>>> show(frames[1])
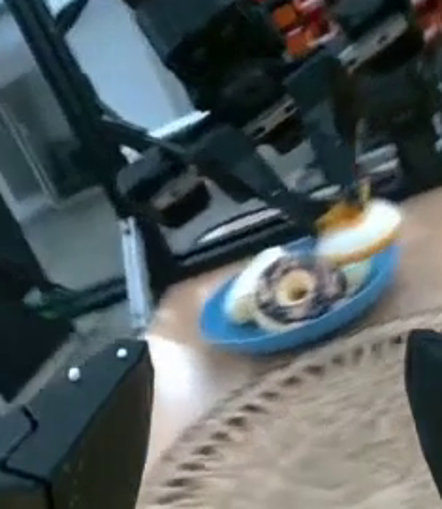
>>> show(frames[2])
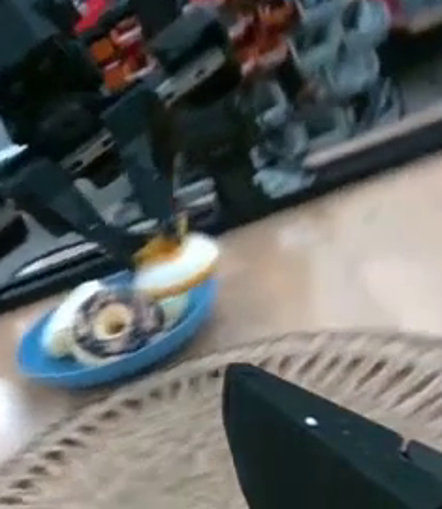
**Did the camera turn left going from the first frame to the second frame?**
No

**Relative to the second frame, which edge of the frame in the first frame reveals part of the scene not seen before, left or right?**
Left

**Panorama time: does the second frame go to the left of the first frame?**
No

